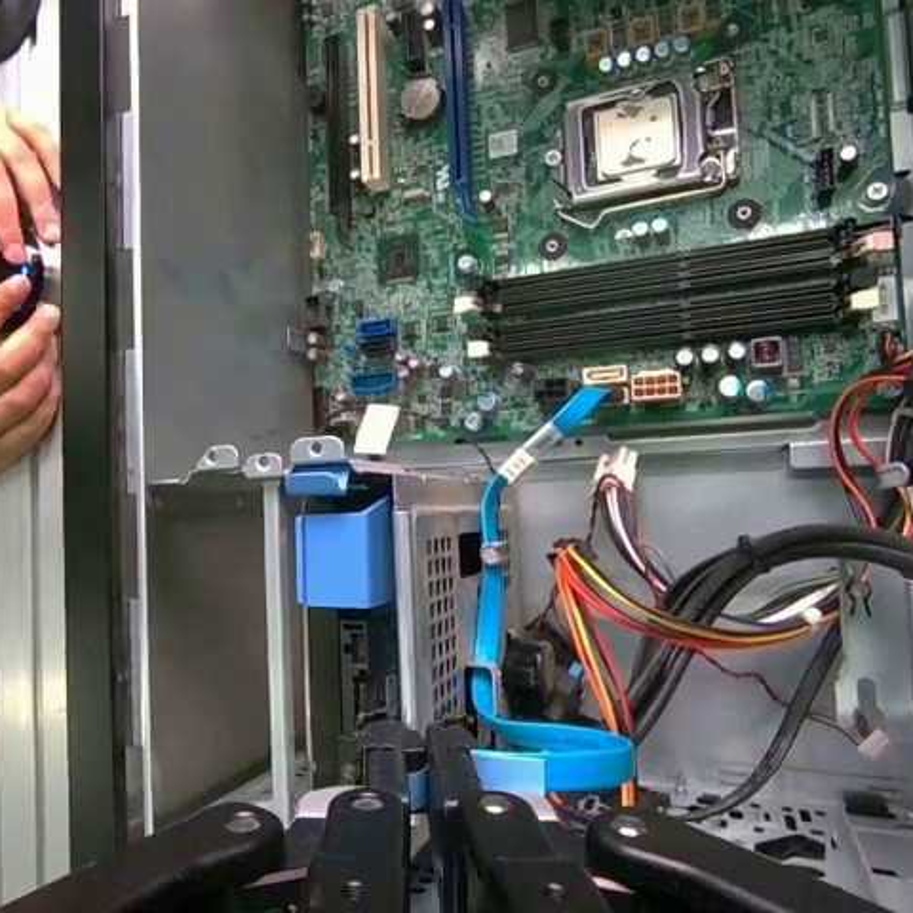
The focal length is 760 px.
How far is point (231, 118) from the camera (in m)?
0.332
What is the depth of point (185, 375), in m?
0.296
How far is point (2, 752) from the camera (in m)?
0.490
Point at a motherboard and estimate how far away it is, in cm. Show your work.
Pixel: (628, 198)
Endpoints: (312, 220), (894, 220)
Size in pixels = 894 - 312 = 582 px
True size ≈ 24.7 cm
Distance from the camera = focal length × true size / size in pixels = 760 × 24.7 / 582 = 32.3 cm
